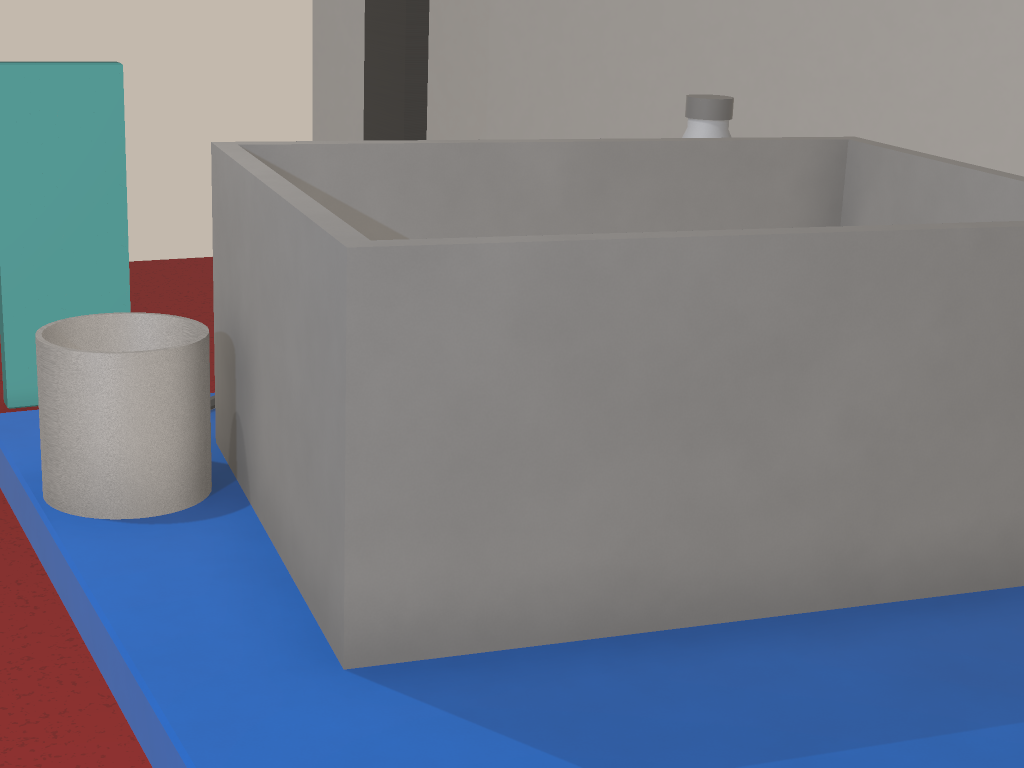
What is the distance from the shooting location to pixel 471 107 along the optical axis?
5.63 m

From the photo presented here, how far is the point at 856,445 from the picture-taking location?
68.2 cm

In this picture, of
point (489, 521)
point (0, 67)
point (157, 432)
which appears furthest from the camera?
point (0, 67)

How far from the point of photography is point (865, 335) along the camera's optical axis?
2.193 feet

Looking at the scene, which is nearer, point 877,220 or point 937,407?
point 937,407

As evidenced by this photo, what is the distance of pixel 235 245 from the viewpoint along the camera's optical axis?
0.80m

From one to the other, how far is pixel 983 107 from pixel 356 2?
2.68m

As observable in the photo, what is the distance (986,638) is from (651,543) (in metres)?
0.15

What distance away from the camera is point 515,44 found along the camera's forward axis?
541.6cm

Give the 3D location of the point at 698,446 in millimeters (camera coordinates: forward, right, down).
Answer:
(655, 77, 26)

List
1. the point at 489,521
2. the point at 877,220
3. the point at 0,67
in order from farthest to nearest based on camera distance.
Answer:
the point at 0,67
the point at 877,220
the point at 489,521

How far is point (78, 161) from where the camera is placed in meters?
3.62

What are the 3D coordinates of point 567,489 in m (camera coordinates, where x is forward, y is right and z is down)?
(0.640, 0.022, 0.043)

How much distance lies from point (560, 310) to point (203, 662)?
19.9 centimetres

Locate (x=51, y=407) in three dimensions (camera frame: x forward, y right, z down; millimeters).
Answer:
(772, -225, 11)

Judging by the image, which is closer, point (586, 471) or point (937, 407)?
point (586, 471)

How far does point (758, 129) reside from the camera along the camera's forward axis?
4.73 m

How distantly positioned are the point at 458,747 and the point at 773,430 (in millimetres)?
196

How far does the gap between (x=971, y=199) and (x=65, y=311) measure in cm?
312.5

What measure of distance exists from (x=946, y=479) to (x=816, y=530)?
0.07m

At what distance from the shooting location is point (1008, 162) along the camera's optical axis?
13.649 ft

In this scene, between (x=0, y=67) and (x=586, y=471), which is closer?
(x=586, y=471)

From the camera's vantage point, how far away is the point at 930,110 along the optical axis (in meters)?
4.30
